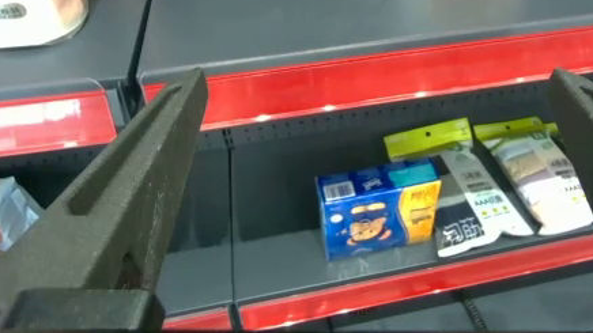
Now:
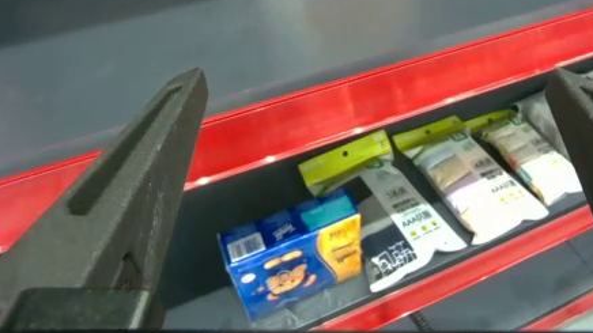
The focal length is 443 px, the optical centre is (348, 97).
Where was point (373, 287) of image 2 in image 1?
[440, 252]
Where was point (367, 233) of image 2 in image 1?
[442, 205]
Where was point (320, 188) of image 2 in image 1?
[402, 159]
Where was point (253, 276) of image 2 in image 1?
[341, 218]
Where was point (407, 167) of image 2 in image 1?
[484, 156]
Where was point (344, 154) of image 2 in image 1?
[427, 134]
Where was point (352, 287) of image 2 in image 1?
[421, 250]
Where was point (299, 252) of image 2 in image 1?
[383, 204]
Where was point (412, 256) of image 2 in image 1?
[480, 232]
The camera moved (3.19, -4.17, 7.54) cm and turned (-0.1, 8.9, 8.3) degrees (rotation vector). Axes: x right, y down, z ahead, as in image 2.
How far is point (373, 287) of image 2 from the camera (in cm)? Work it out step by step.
In image 1: (440, 252)
Lens distortion: small
Corrected for the turn = (440, 252) rotated by (0.1, -8.9, -8.3) degrees = (391, 238)
Shift in y = 238 - 287 = -49 px
Pixels from centre = 238 - 97 = 141 px
Depth = (focal length * move down - pixels from centre * move ahead) / shift = (443 * (-4.17) - 141 * 7.54) / (-49) = (-1847.31 - 1063.14) / (-49) = -2910.45 / (-49) = 59.4 cm
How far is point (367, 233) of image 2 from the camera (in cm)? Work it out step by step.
In image 1: (442, 205)
Lens distortion: small
Corrected for the turn = (442, 205) rotated by (0.1, -8.9, -8.3) degrees = (386, 192)
Shift in y = 192 - 233 = -41 px
Pixels from centre = 192 - 97 = 95 px
Depth = (focal length * move down - pixels from centre * move ahead) / shift = (443 * (-4.17) - 95 * 7.54) / (-41) = (-1847.31 - 716.3) / (-41) = -2563.61 / (-41) = 62.5 cm
